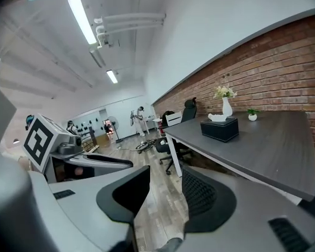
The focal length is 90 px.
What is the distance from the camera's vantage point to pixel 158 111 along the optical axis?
4.232 meters

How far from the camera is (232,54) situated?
0.602 m

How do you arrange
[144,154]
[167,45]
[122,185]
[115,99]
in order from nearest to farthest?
[122,185] → [167,45] → [144,154] → [115,99]

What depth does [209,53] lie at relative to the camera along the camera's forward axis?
75.3 centimetres

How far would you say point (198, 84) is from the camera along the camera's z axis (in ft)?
4.224

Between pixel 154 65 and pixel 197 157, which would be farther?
pixel 154 65

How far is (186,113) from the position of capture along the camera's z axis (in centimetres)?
151.4

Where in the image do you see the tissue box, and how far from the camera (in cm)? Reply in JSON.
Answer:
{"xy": [220, 128], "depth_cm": 39.8}

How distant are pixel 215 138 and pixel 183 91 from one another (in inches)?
62.34

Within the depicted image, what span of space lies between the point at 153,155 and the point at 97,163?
210.7cm

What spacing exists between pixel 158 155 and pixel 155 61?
2.620 meters

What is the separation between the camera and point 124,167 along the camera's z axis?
134 millimetres

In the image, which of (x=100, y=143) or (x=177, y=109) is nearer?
(x=177, y=109)

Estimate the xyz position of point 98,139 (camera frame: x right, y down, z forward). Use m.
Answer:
(-3.380, 0.796, 4.729)

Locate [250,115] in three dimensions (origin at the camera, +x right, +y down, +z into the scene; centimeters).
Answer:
(68.2, -7.3, 46.4)

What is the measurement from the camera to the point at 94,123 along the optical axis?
4561 millimetres

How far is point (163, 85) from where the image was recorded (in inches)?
91.73

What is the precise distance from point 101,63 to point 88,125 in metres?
3.749
